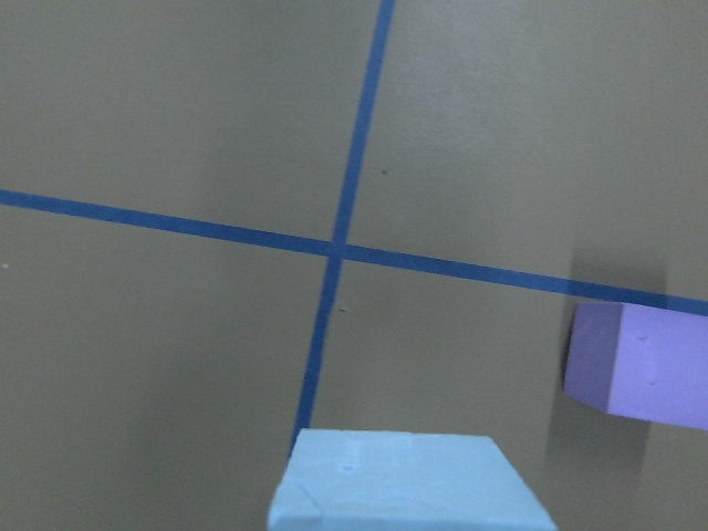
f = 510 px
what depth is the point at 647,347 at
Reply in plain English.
The distance from the camera to the point at 647,347 is 0.271 meters.
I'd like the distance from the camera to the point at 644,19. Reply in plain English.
The camera is separated from the point at 644,19 by 0.348 meters.
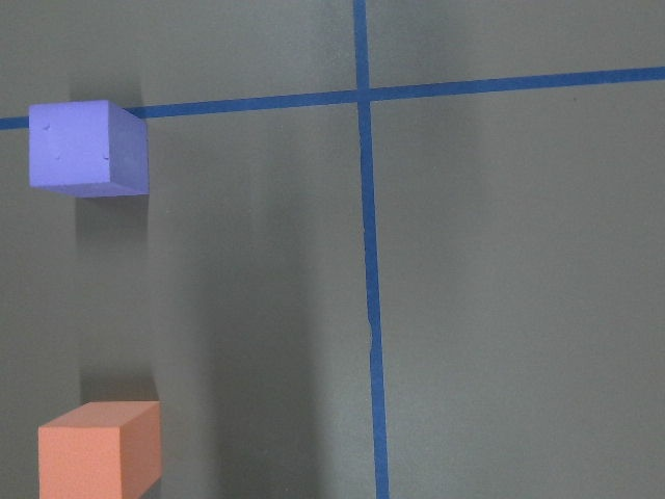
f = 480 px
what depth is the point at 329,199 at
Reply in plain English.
The distance from the camera to the point at 329,199 is 0.387 meters.
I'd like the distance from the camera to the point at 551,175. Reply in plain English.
The camera is separated from the point at 551,175 by 0.373 meters.
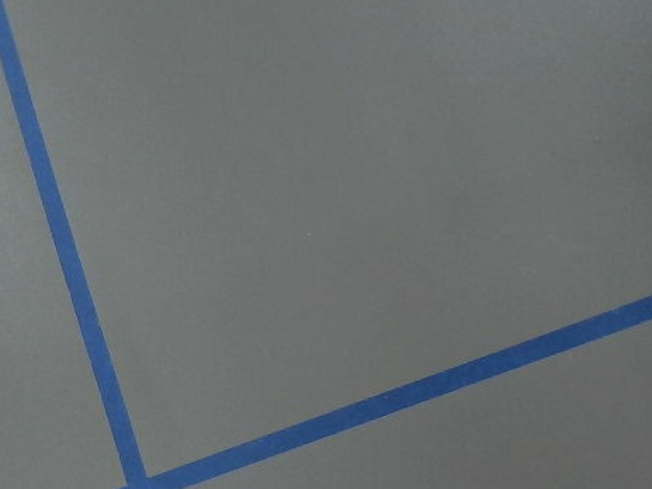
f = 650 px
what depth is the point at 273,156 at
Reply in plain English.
The distance from the camera to the point at 273,156 is 0.326 meters.
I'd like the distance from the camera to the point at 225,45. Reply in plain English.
The camera is separated from the point at 225,45 by 0.338 meters.
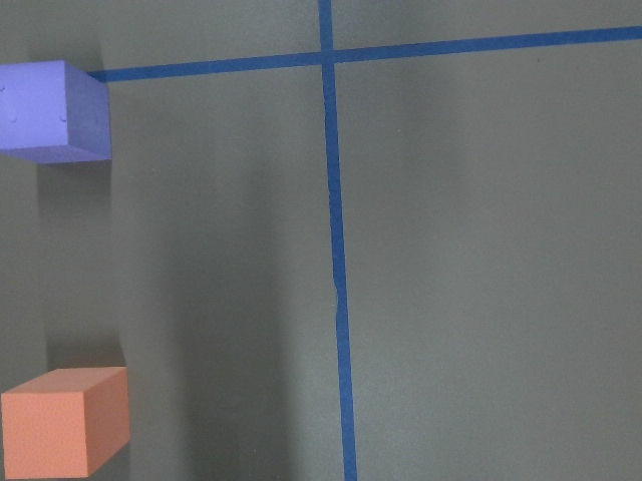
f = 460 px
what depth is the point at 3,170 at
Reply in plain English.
The distance from the camera to the point at 3,170 is 0.385 meters.
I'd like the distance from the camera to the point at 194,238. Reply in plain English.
The camera is separated from the point at 194,238 by 0.376 meters.
